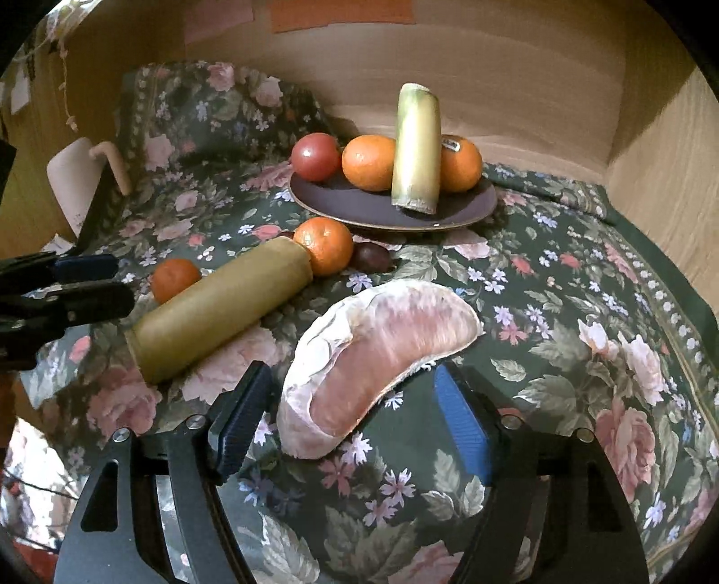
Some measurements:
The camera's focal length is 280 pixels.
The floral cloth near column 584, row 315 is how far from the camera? Approx. 5.3 inches.
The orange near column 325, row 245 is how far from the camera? Approx. 6.1 inches.
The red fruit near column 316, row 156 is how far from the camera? Approx. 8.9 inches.
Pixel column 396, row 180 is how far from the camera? Approx. 7.6 inches.
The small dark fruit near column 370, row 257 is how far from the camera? Approx. 6.7 inches.
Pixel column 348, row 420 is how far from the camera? Approx. 4.0 inches.
